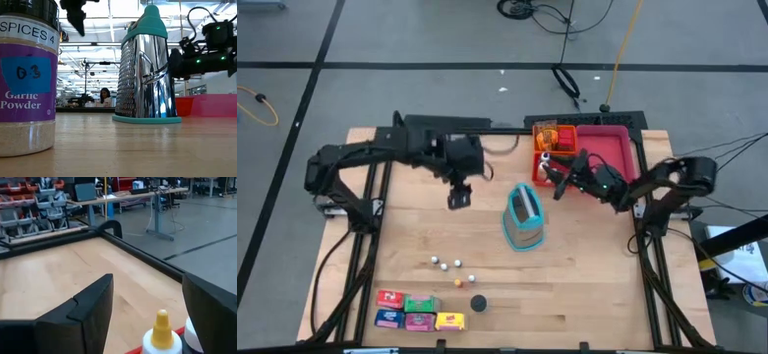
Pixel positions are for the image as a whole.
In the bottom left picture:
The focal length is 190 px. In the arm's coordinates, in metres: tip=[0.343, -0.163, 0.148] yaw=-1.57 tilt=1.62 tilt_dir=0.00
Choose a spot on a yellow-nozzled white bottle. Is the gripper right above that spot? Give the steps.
Yellow-nozzled white bottle: pixel (162, 336)
Going straight down, the gripper lands at: (150, 346)
Error right in the picture ≈ 0.008 m
Error up in the picture ≈ 0.002 m
Picture right, in the arm's axes = (cos(yaw), sin(yaw)) = (cos(-1.57), sin(-1.57)) = (0.001, -1.000)
Picture up, in the arm's axes = (-sin(yaw), cos(yaw)) = (1.000, 0.001)
Move = error right × picture right + error up × picture up = 0.008 × (0.001, -1.000) + 0.002 × (1.000, 0.001) = (0.002, -0.008) m
Target = tip + move = (0.343, -0.163) + (0.002, -0.008) = (0.345, -0.171) m
Length of the move = √(0.002² + (-0.008)²) = 0.008 m
Lined up (within 0.02 m)? 0.008 < 0.02, so yes
